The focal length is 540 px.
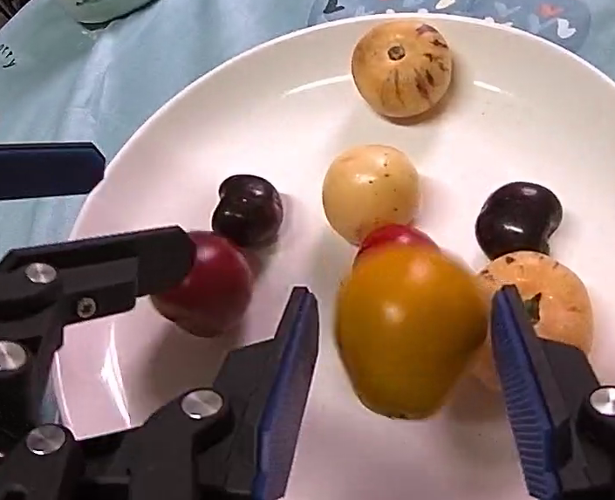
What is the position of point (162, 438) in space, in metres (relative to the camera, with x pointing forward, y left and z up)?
(0.075, 0.022, -0.028)

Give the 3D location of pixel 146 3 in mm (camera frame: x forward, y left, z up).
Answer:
(389, 138, 191)

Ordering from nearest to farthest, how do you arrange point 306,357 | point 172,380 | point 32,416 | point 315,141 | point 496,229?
point 32,416 → point 306,357 → point 496,229 → point 172,380 → point 315,141

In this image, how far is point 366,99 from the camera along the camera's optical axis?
236 millimetres

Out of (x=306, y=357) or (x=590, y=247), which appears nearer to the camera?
(x=306, y=357)

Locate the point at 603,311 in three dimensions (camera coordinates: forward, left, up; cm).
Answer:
(16.4, -10.0, -2.4)

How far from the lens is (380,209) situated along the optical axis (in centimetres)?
19.2

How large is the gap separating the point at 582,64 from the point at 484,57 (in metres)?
0.05

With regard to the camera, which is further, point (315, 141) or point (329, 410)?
point (315, 141)

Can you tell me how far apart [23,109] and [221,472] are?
1.254 ft

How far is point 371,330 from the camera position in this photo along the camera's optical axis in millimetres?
109

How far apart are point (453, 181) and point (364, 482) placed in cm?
12.4

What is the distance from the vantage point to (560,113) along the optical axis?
19.9 cm

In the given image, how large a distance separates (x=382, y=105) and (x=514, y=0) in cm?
11.8

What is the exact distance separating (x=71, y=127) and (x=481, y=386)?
0.28m

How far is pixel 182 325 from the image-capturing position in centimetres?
19.8

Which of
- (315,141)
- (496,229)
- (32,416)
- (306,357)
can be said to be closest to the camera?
(32,416)

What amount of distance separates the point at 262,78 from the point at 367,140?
0.210 ft

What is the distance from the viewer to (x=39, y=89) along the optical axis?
1.222 feet

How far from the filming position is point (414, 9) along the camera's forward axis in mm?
287

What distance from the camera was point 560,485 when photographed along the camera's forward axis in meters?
0.06

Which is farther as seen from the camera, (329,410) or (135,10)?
(135,10)

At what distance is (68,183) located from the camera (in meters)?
0.17
